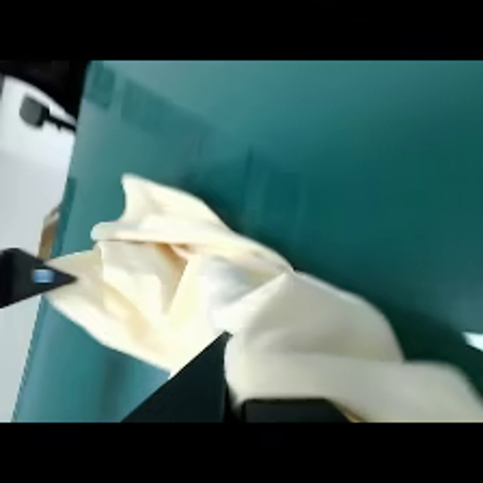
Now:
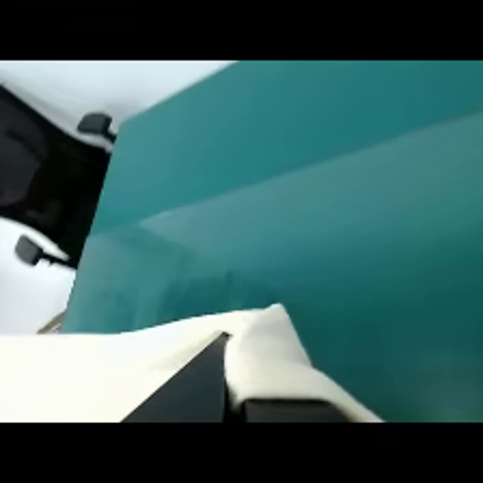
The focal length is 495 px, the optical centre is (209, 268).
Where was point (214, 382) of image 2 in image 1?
on the gripper
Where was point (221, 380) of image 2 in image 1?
on the gripper
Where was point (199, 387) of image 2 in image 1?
on the gripper
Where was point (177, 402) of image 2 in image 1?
on the gripper
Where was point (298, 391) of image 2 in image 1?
on the gripper
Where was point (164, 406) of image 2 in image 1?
on the gripper
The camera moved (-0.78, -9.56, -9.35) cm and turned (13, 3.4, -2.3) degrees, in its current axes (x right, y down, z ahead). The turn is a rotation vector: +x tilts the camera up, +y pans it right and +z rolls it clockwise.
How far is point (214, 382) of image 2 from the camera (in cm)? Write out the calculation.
In image 1: it moves with the camera, so can't triangulate
Estimated depth ~ 12.4 cm
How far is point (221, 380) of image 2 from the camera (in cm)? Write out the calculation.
In image 1: it moves with the camera, so can't triangulate
Estimated depth ~ 12.6 cm
